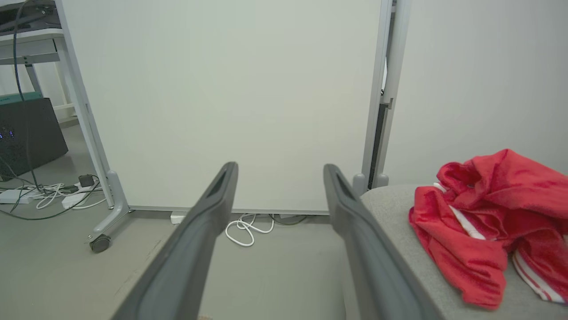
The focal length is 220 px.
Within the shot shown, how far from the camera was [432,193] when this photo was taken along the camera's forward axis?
1.056 feet

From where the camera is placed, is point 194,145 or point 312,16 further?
point 194,145

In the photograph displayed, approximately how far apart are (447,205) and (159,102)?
2.668ft

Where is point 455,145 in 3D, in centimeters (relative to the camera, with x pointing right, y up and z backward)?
(57.3, 4.6, -69.6)

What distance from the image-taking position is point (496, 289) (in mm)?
207

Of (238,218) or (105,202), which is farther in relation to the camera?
(105,202)

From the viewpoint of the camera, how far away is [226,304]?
0.598 metres

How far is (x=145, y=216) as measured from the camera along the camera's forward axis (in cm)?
96.7

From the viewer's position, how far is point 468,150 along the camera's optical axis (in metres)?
0.698

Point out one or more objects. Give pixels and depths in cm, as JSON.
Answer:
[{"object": "seat", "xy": [390, 200], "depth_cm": 43.3}, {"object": "clothing", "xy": [493, 222], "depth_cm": 25.0}]

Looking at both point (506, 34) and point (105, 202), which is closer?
point (506, 34)

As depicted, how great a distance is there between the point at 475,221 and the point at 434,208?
0.054 m

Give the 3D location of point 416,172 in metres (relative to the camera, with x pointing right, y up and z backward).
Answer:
(0.473, -0.046, -0.748)

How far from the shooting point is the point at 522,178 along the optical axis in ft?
0.746

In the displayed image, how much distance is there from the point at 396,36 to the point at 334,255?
70.7cm

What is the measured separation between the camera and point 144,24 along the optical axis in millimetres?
634

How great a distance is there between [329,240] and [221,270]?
0.394 metres

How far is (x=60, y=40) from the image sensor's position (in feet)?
2.647
